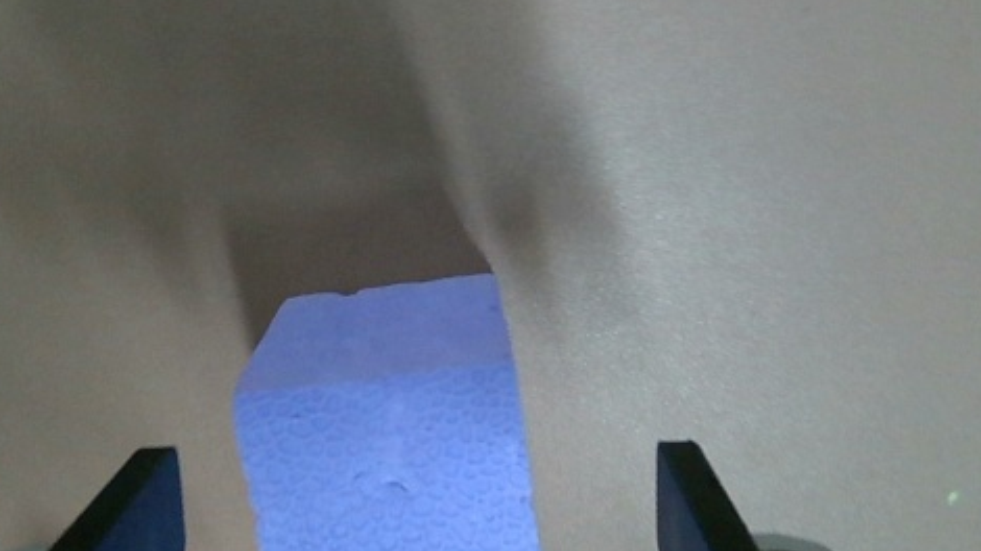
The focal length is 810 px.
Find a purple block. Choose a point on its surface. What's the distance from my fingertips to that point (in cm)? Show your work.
Where the fingertips would meet: pixel (421, 454), depth ≈ 16.4 cm
Purple block: pixel (378, 397), depth ≈ 15.9 cm
Forward = object depth - fingertip depth = 15.9 - 16.4 = -0.5 cm
Right of the fingertips ≈ -0.8 cm
Down from the fingertips ≈ -1.3 cm
Straight-line distance = √(forward² + right² + down²) = √((-0.5)² + (-0.8)² + (-1.3)²) = 1.6 cm
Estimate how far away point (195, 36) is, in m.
0.208
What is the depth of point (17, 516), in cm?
22.4
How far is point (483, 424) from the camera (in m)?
0.160
